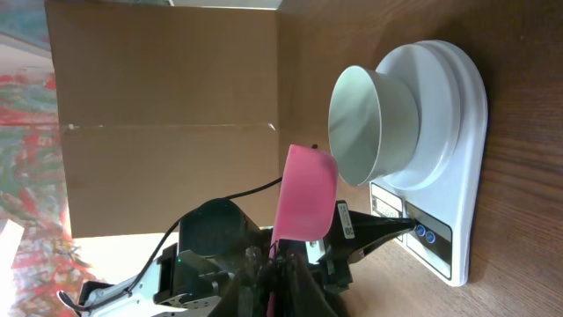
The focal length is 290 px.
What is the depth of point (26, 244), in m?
2.075
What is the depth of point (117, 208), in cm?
102.7
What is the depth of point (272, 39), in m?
1.052
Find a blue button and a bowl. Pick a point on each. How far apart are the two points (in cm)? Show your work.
Blue button: at (431, 237), depth ~ 27.7 cm
Bowl: at (366, 143), depth ~ 33.9 cm
Offset in the image plane ~ 10.4 cm
Depth offset = 33.9 - 27.7 = 6.2 cm
Distance = sqrt(offset in the image plane**2 + depth offset**2) = sqrt(10.4**2 + 6.2**2) = 12.1 cm
